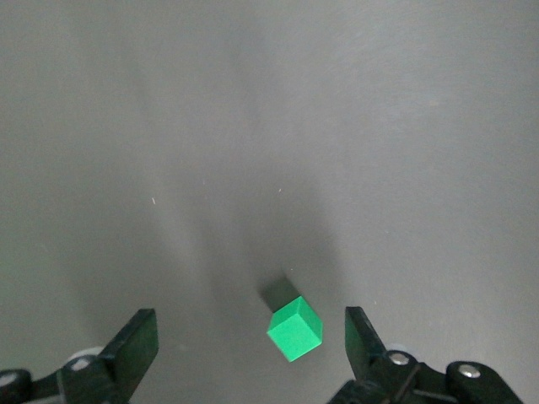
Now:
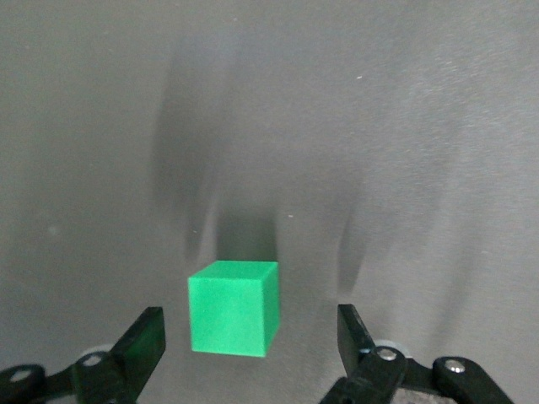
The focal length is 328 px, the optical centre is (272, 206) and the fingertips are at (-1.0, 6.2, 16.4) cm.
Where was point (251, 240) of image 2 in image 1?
[283, 293]
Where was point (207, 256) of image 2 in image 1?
[266, 314]
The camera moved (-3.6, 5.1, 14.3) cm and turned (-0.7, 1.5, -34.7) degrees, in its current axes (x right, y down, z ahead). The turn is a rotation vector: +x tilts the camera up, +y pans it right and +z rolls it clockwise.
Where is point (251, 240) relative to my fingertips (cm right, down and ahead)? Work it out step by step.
In image 1: (283, 293)
Lens distortion: small
Corrected for the turn = (283, 293) rotated by (0.7, -1.5, 34.7) degrees = (225, 277)
Disparity in y = 277 - 240 = 37 px
Pixels from centre = 277 - 206 = 71 px
Depth = (focal length · move down - pixels from centre · move ahead) / disparity = (328 · 5.1 - 71 · 14.3) / 37 = (1672.8 - 1015.3) / 37 = 657.5 / 37 = 17.8 cm
Right of the camera = (x - centre x) · depth / focal length = (251 - 272) · 17.8 / 328 = -1.1 cm
Down from the camera = (y - centre y) · depth / focal length = (240 - 206) · 17.8 / 328 = 1.8 cm
From the fingertips = (right, down, depth) - fingertips = (-1.1, 1.8, 17.8) - (-1.0, 6.2, 16.4) = (-0.1, -4.4, 1.4) cm
If I closed now, would that point be between the fingertips? no
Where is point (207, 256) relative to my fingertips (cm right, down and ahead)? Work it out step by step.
In image 1: (266, 314)
Lens distortion: small
Corrected for the turn = (266, 314) rotated by (0.7, -1.5, 34.7) degrees = (199, 285)
Disparity in y = 285 - 256 = 29 px
Pixels from centre = 285 - 206 = 79 px
Depth = (focal length · move down - pixels from centre · move ahead) / disparity = (328 · 5.1 - 79 · 14.3) / 29 = (1672.8 - 1129.7) / 29 = 543.1 / 29 = 18.7 cm
Right of the camera = (x - centre x) · depth / focal length = (207 - 272) · 18.7 / 328 = -3.7 cm
Down from the camera = (y - centre y) · depth / focal length = (256 - 206) · 18.7 / 328 = 2.9 cm
From the fingertips = (right, down, depth) - fingertips = (-3.7, 2.9, 18.7) - (-1.0, 6.2, 16.4) = (-2.7, -3.3, 2.3) cm
If I closed now, would that point be between the fingertips? no
